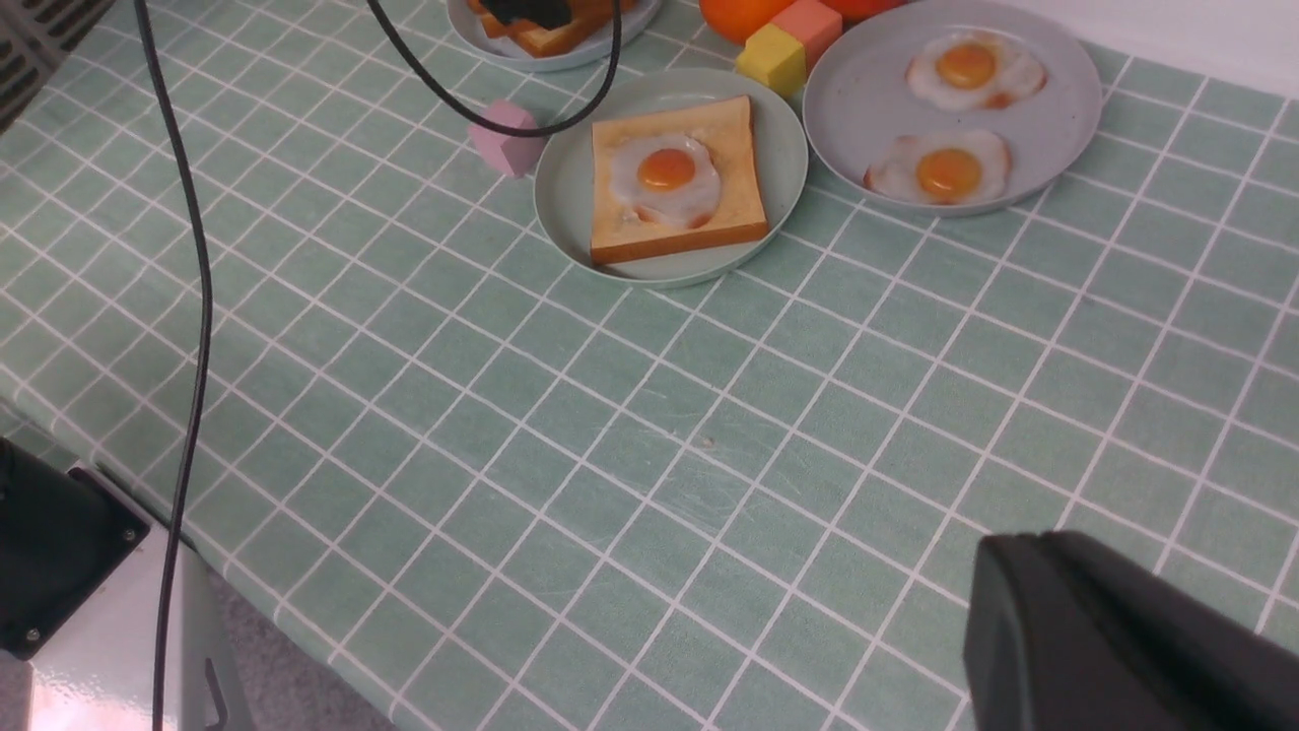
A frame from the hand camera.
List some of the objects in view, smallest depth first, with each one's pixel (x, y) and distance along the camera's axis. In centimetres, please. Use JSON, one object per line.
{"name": "fried egg", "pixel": [946, 168], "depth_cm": 58.1}
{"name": "bread slice", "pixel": [618, 235], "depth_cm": 59.4}
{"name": "fried egg", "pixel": [670, 180], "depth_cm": 59.7}
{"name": "fried egg", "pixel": [963, 71], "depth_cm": 61.9}
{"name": "yellow cube", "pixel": [771, 57], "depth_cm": 62.7}
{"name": "gray plate", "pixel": [858, 100], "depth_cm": 63.5}
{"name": "gray plate", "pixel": [562, 195], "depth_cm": 63.8}
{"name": "pink cube", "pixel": [513, 156], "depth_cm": 64.9}

